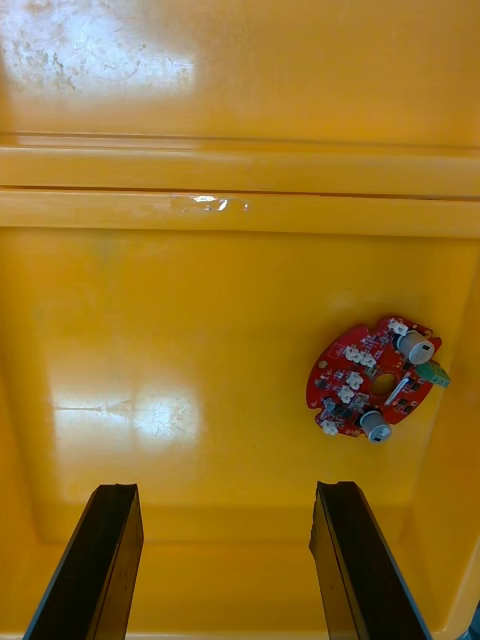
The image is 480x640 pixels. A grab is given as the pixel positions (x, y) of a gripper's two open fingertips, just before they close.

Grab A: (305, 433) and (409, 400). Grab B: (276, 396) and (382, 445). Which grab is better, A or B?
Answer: A

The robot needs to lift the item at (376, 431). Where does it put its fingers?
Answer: [[296, 366], [406, 418]]

